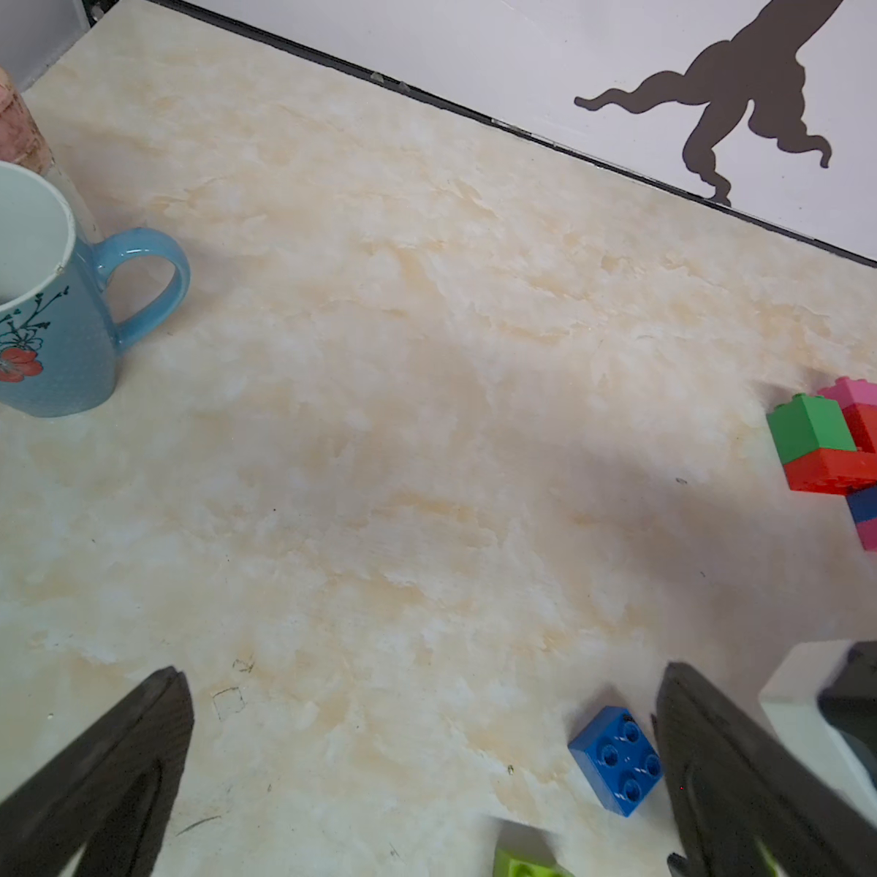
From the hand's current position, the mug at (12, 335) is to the left.
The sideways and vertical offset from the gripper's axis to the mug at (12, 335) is 6.3 inches left and 1.1 inches up.
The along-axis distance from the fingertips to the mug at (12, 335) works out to 4.9 inches.
